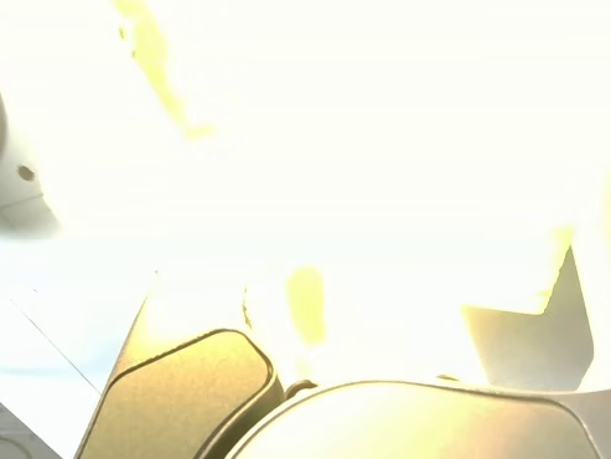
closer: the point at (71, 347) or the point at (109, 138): the point at (109, 138)
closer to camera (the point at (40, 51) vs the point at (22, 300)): the point at (40, 51)
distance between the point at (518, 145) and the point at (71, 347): 0.296 m
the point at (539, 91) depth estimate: 0.160 m
